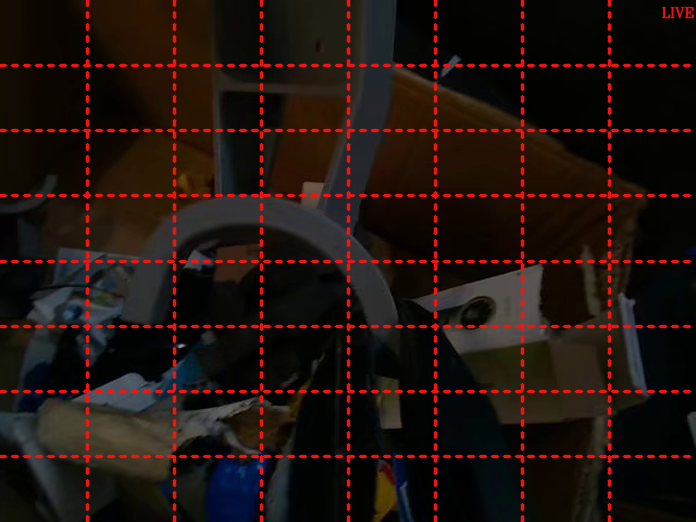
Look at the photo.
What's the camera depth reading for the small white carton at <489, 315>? 26.6cm.
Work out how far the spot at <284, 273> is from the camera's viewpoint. 25.1cm.
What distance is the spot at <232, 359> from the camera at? 24.1cm.
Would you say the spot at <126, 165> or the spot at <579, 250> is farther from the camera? The spot at <126, 165>.
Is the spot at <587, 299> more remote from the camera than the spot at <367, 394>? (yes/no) Yes.
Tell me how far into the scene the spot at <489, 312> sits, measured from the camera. 26.7cm.
